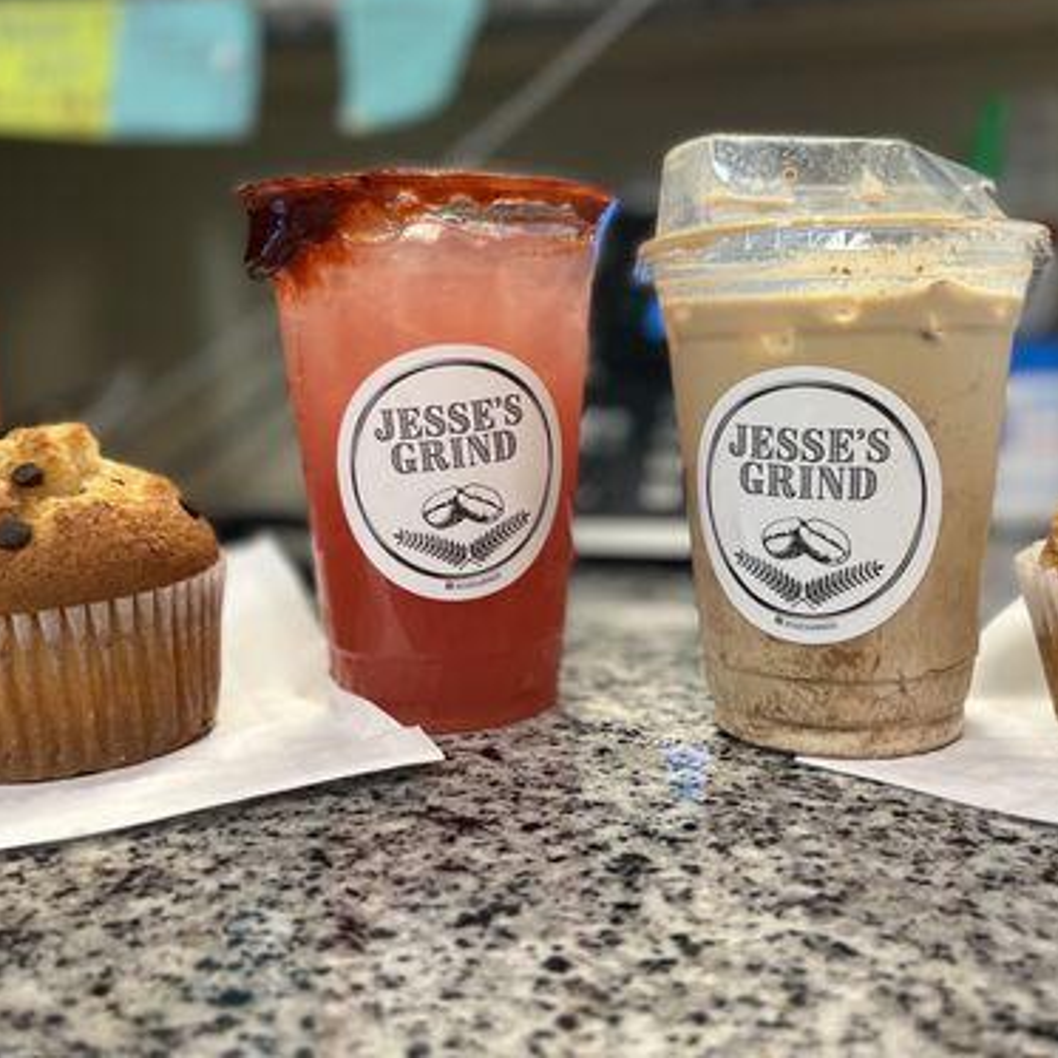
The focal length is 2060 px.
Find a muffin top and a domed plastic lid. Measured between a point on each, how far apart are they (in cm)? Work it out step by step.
Muffin top: pixel (32, 529), depth ≈ 51.3 cm
Domed plastic lid: pixel (815, 185), depth ≈ 51.7 cm
Difference across the image ≈ 21.4 cm
Depth difference = 51.7 − 51.3 = 0.4 cm
Straight-line distance = √(difference across the image² + depth difference²) = √(21.4² + 0.4²) = 21.4 cm
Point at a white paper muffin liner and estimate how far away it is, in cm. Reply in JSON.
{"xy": [58, 685], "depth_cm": 51.5}
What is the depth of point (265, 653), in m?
0.602
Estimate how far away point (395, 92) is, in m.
0.890
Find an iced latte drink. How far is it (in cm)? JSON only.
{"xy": [838, 426], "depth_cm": 50.0}
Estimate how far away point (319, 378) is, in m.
0.536
